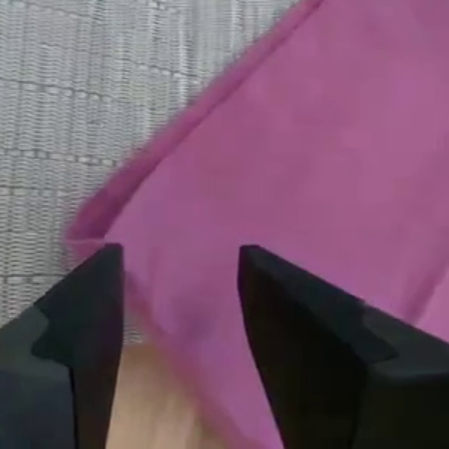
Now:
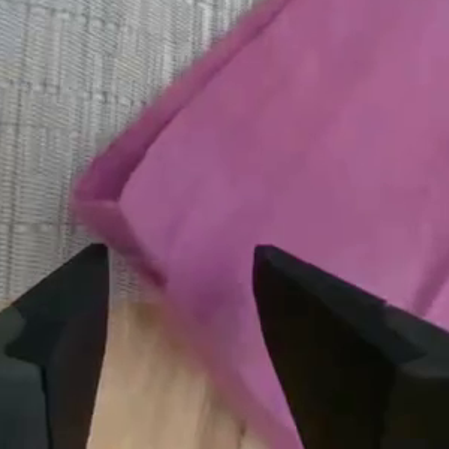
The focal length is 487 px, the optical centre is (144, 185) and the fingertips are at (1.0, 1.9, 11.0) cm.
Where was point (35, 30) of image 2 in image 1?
[27, 104]
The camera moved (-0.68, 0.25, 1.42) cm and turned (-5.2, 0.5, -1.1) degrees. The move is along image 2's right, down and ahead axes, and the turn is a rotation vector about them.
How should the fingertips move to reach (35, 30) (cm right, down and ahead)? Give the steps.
In image 1: (27, 104)
Lens distortion: small
With the camera's turn undone = (27, 104) rotated by (5.2, -0.5, 1.1) degrees = (22, 55)
Disparity in y = 55 - 30 = 25 px
Pixels from centre = 55 - 185 = -130 px
Depth = (focal length * move down - pixels from centre * move ahead) / disparity = (487 * 0.25 - (-130) * 1.42) / 25 = (121.75 - (-184.6)) / 25 = 306.35 / 25 = 12.3 cm
Right of the camera = (x - centre x) * depth / focal length = (35 - 144) * 12.3 / 487 = -2.8 cm
Down from the camera = (y - centre y) * depth / focal length = (30 - 185) * 12.3 / 487 = -3.9 cm
Offset = (right, down, depth) - fingertips = (-2.8, -3.9, 12.3) - (1.0, 1.9, 11.0) = (-3.8, -5.8, 1.3) cm
Would closing now pinch that exact spot? no
